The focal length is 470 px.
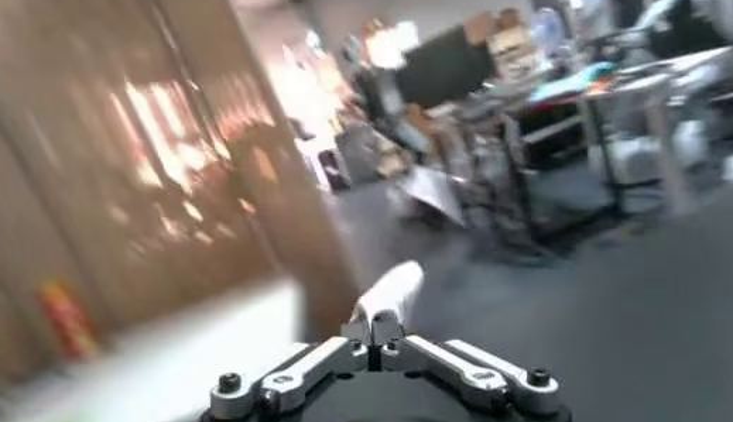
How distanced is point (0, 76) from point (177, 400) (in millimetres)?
1037

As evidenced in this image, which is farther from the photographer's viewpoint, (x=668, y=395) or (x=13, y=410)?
(x=13, y=410)

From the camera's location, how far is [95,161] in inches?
48.93

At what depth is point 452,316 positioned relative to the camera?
7.361ft

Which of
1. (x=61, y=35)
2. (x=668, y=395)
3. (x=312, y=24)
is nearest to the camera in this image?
(x=668, y=395)

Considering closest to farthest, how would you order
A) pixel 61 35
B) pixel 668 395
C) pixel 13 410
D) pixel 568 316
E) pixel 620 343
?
pixel 668 395 → pixel 620 343 → pixel 568 316 → pixel 13 410 → pixel 61 35

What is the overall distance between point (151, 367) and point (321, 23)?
6.331 metres

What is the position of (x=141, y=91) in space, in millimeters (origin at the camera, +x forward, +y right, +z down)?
(1238, -610, -325)

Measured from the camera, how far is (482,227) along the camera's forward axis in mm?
3178

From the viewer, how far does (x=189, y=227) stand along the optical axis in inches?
51.54

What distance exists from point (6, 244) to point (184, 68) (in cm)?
70.3

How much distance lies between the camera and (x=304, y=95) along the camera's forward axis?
668.0 cm

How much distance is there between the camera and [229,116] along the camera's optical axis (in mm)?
1165

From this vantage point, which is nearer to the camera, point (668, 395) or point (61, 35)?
point (668, 395)

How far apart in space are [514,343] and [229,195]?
3.229ft

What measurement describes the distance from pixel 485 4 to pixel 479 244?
5019mm

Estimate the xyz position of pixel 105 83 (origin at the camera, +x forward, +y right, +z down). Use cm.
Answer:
(122.1, -70.4, -34.1)

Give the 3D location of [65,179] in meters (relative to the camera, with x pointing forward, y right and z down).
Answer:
(1.239, -0.827, -0.085)

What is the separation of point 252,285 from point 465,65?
1.544 m

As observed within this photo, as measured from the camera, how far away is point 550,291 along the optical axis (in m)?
0.598

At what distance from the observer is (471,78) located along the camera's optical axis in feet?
7.272

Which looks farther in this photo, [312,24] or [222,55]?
[312,24]

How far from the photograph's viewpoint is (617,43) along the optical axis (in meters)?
2.479
